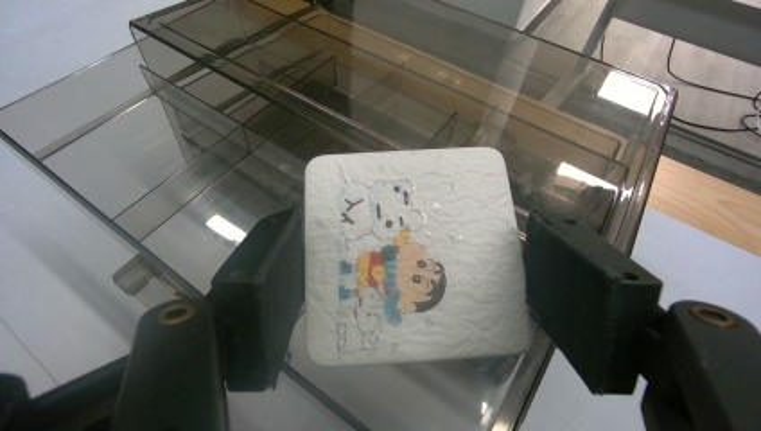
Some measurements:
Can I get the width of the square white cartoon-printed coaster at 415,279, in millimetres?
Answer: Measured across, the square white cartoon-printed coaster at 415,279 comes to 48 mm.
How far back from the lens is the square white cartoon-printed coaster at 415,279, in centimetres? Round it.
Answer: The distance between the lens and the square white cartoon-printed coaster at 415,279 is 9 cm.
